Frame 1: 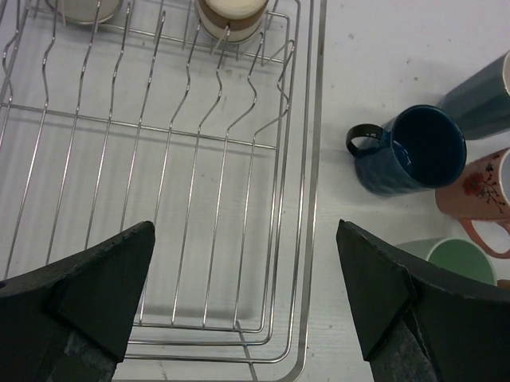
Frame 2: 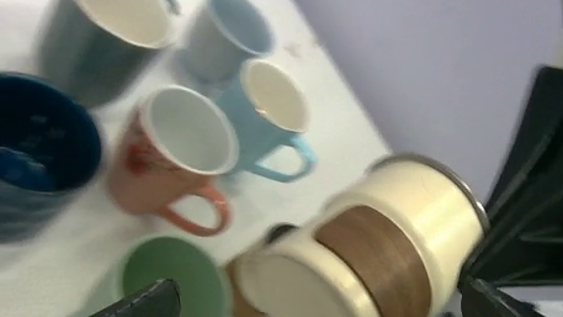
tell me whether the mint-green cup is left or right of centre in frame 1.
Right
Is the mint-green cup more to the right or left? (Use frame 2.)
Left
